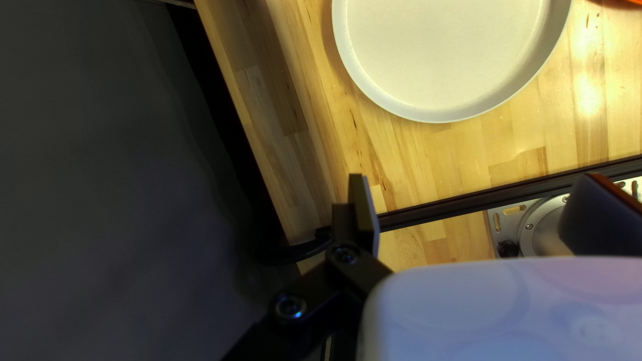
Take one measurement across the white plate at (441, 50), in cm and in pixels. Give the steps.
Actual size: about 22.9 cm
Edge pixels: (342, 61), (545, 61)
Apparent size = 545 - 342 = 203 px
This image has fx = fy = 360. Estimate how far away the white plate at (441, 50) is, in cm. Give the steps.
Depth = focal length * actual size / apparent size = 360 * 22.9 / 203 = 40.6 cm
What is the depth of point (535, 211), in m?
0.467
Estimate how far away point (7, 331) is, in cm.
26.0
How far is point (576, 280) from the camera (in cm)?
7.3
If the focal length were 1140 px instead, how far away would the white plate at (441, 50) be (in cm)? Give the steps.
Depth = focal length * actual size / apparent size = 1140 * 22.9 / 203 = 128.6 cm
